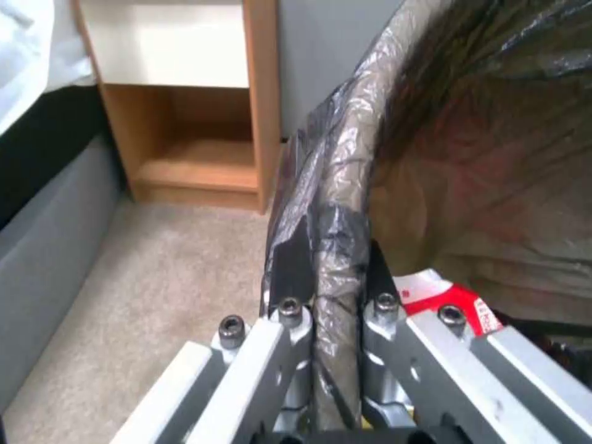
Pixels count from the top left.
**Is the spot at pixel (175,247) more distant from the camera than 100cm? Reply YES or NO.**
NO.

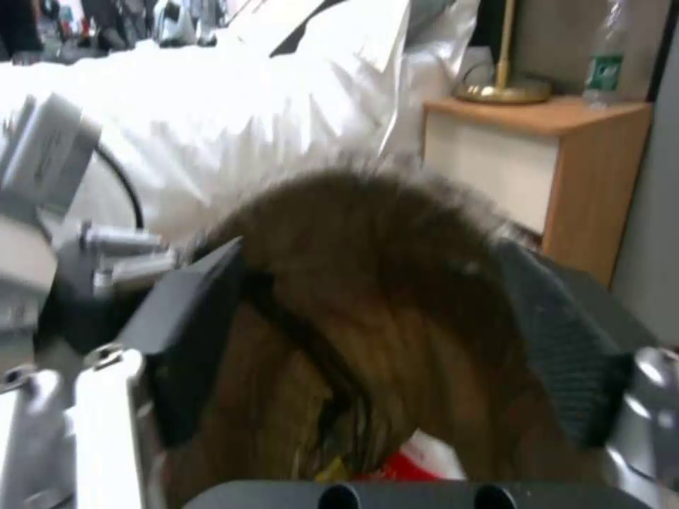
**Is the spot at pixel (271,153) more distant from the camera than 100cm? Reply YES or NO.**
NO.

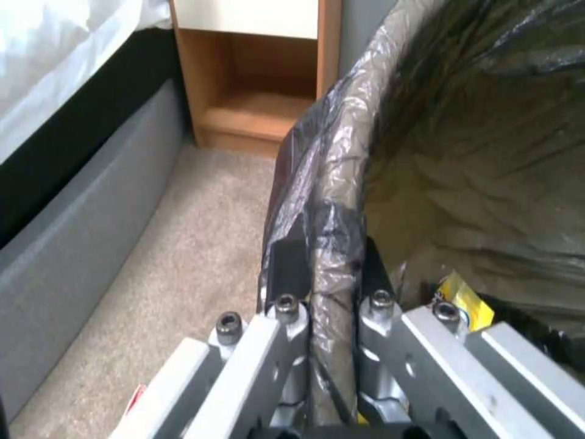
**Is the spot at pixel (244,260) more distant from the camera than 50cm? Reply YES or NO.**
YES.

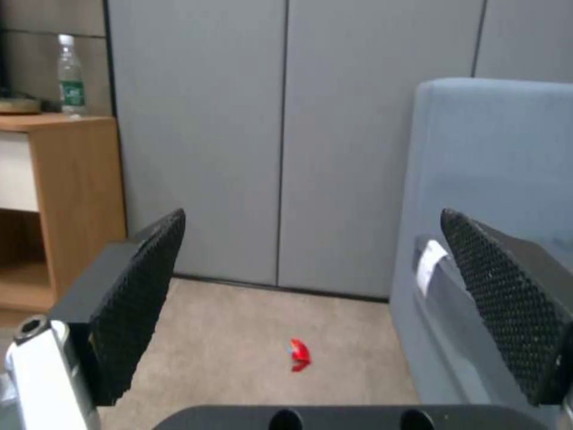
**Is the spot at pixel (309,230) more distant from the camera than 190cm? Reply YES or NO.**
NO.

